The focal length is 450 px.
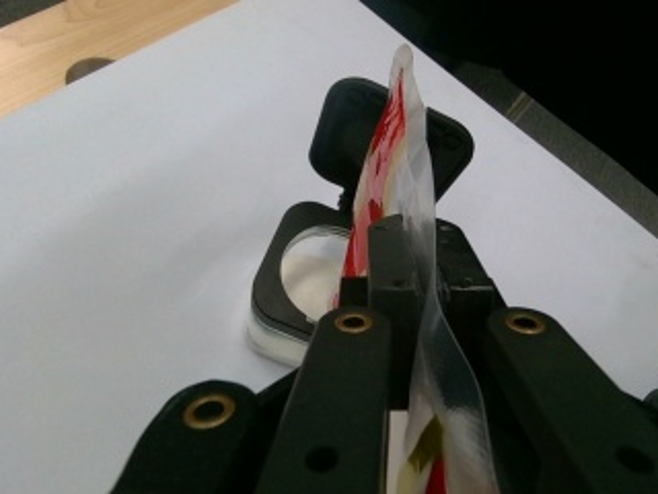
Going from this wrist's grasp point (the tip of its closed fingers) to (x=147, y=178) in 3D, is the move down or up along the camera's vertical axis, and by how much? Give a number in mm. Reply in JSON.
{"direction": "up", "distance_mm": 51}

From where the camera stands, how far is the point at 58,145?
0.326 m

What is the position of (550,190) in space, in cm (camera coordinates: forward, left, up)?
(40.7, -21.0, 5.4)

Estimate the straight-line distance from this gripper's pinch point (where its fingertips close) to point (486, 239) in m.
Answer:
0.283

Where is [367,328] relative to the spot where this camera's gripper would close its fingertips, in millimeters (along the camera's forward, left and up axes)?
(-35, 13, -12)

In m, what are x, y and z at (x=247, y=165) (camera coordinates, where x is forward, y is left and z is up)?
(0.353, 0.062, 0.063)

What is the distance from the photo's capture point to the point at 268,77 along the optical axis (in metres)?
0.394

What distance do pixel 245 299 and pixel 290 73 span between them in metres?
0.213

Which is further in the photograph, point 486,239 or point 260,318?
point 486,239

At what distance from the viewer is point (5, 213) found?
299 millimetres

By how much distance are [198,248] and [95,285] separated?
0.066 metres

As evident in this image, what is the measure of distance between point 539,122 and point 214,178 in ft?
4.037

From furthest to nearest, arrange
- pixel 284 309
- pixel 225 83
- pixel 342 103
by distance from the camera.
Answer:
pixel 225 83 > pixel 284 309 > pixel 342 103

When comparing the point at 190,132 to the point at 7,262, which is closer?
the point at 7,262

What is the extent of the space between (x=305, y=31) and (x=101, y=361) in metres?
0.331

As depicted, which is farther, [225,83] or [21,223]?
[225,83]

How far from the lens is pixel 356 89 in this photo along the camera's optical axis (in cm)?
19.4

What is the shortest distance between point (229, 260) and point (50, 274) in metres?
0.107

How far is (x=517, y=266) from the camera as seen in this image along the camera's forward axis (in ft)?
1.195

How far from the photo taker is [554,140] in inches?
51.50

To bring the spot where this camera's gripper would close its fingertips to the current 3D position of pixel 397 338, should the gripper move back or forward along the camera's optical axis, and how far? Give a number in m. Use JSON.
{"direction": "back", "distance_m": 0.026}

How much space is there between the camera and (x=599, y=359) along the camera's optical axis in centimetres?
34.4

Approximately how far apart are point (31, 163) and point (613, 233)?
479 millimetres

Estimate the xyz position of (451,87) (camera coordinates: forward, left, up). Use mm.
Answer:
(439, -123, 160)

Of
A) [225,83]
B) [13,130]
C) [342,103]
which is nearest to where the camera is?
[342,103]

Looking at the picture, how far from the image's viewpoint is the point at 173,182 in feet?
1.093

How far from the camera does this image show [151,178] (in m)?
0.331
